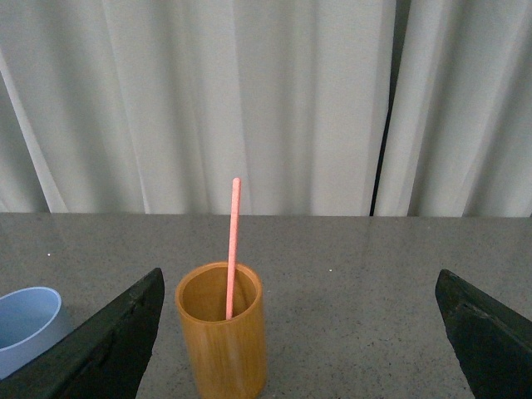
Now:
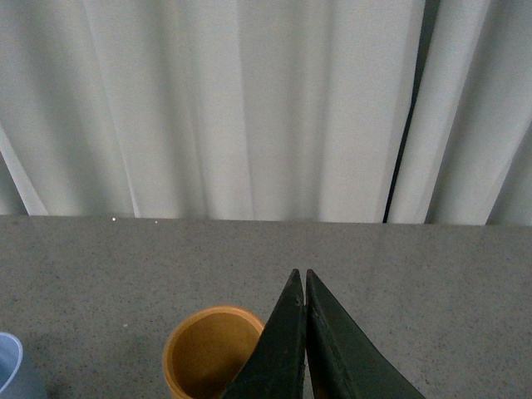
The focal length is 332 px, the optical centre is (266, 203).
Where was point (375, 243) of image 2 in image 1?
[360, 232]
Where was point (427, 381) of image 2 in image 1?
[399, 339]
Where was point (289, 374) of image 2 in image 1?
on the gripper
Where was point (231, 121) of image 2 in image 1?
[231, 124]
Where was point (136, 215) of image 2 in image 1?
[147, 212]
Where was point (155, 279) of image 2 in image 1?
[164, 262]
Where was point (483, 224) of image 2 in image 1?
[460, 215]
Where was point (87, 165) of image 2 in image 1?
[104, 166]
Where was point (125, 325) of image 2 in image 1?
hidden
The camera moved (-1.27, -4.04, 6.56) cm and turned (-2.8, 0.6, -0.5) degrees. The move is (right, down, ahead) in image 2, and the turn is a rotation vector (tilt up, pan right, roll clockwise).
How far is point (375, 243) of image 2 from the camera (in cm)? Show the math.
In image 1: (360, 232)
Lens distortion: small
With the camera's turn undone = (360, 232) rotated by (2.8, -0.6, 0.5) degrees = (356, 216)
Parallax in y = 216 - 243 = -27 px
Pixels from centre = 216 - 203 = 13 px
Depth = (focal length * move down - pixels from centre * move ahead) / parallax = (332 * (-4.04) - 13 * 6.56) / (-27) = (-1341.28 - 85.28) / (-27) = -1426.56 / (-27) = 52.8 cm
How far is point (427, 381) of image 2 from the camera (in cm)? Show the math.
In image 1: (399, 339)
Lens distortion: small
With the camera's turn undone = (399, 339) rotated by (2.8, -0.6, 0.5) degrees = (391, 321)
Parallax in y = 321 - 381 = -60 px
Pixels from centre = 321 - 203 = 118 px
Depth = (focal length * move down - pixels from centre * move ahead) / parallax = (332 * (-4.04) - 118 * 6.56) / (-60) = (-1341.28 - 774.08) / (-60) = -2115.36 / (-60) = 35.3 cm
